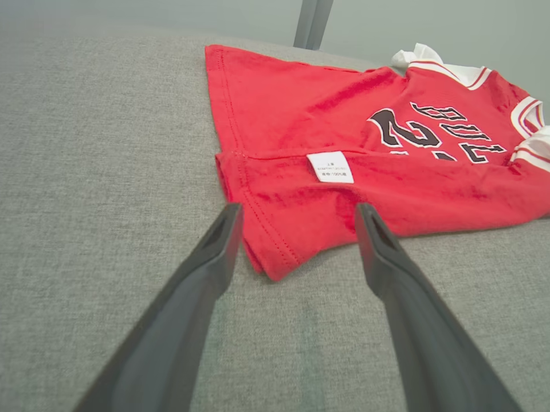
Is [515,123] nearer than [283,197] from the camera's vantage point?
No

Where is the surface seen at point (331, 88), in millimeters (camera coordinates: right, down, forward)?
(57, -119, 273)

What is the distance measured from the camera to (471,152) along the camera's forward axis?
0.260m

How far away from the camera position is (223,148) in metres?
0.203

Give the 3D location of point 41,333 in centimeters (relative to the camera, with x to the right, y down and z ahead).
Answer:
(-10.7, 5.9, 13.0)

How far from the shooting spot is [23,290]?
5.39 inches

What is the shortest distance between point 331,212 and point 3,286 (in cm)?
17.4

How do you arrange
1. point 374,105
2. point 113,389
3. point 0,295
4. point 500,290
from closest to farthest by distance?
point 113,389 → point 0,295 → point 500,290 → point 374,105

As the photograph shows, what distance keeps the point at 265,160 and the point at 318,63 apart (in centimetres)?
21.0

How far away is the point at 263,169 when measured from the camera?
0.186 m

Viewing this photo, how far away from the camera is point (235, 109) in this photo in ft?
0.767

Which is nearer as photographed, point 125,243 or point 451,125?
point 125,243

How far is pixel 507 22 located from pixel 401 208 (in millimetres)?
814

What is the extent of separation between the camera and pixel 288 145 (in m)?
0.217

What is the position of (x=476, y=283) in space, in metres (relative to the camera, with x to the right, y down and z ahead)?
(0.137, 0.053, 0.181)

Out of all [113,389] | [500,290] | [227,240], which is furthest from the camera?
[500,290]

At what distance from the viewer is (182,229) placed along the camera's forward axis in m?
0.167

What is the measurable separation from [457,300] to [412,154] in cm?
12.8

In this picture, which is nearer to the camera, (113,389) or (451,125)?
(113,389)

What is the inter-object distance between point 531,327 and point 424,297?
0.601 ft

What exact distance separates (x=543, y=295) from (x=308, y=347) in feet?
0.601

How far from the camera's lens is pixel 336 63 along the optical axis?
13.58 inches

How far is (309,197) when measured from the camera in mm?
174
